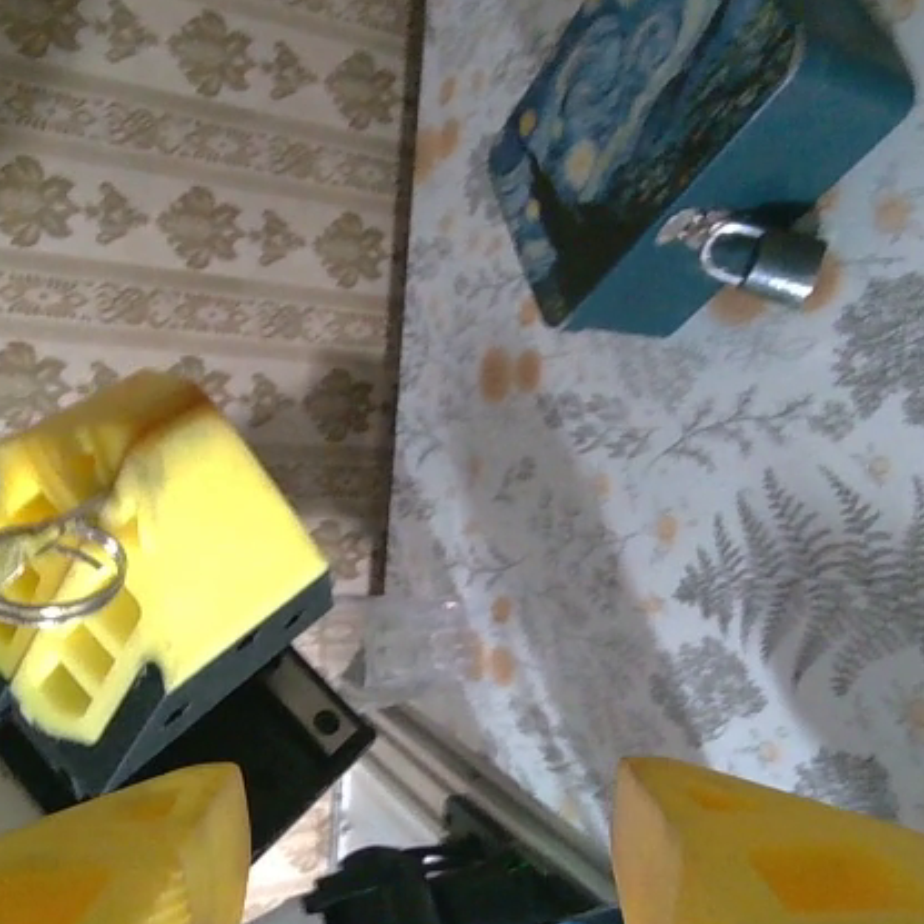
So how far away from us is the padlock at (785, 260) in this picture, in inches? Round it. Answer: About 15 in.
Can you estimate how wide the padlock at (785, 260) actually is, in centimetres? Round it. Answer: It's about 3 cm across.
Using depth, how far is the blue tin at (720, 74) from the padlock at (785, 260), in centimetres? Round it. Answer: That's roughly 9 cm.
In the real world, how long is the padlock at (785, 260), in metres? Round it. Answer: I'd say 0.05 m.
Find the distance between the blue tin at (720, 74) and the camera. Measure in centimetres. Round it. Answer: I'd say 34 cm.
